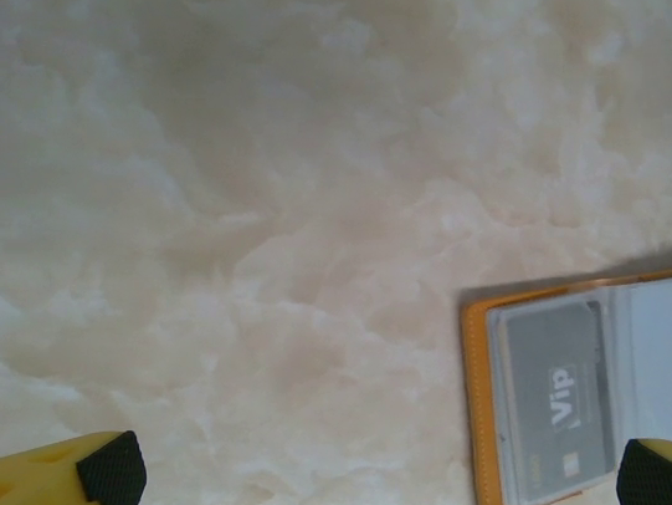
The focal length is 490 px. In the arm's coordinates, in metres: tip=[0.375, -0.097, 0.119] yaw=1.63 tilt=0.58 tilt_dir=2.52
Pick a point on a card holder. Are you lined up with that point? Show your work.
Card holder: pixel (568, 377)
Where the gripper would land: (276, 364)
Error right in the picture ≈ 0.134 m
Error up in the picture ≈ -0.012 m
Picture right, in the arm's axes = (cos(yaw), sin(yaw)) = (cos(1.63), sin(1.63)) = (-0.059, 0.998)
Picture up, in the arm's axes = (-sin(yaw), cos(yaw)) = (-0.998, -0.059)
Move = error right × picture right + error up × picture up = 0.134 × (-0.059, 0.998) + (-0.012) × (-0.998, -0.059) = (0.004, 0.134) m
Target = tip + move = (0.375, -0.097) + (0.004, 0.134) = (0.379, 0.037) m
Length of the move = √(0.004² + 0.134²) = 0.134 m
Lined up (within 0.02 m)? 0.134 ≥ 0.02, so no
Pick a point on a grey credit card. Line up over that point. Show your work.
Grey credit card: pixel (549, 346)
Where the gripper would land: (276, 364)
Error right in the picture ≈ 0.122 m
Error up in the picture ≈ 0.003 m
Picture right, in the arm's axes = (cos(yaw), sin(yaw)) = (cos(1.63), sin(1.63)) = (-0.059, 0.998)
Picture up, in the arm's axes = (-sin(yaw), cos(yaw)) = (-0.998, -0.059)
Move = error right × picture right + error up × picture up = 0.122 × (-0.059, 0.998) + 0.003 × (-0.998, -0.059) = (-0.010, 0.122) m
Target = tip + move = (0.375, -0.097) + (-0.010, 0.122) = (0.365, 0.025) m
Length of the move = √((-0.010)² + 0.122²) = 0.122 m
Lined up already (within 0.02 m)? 0.122 ≥ 0.02, so no
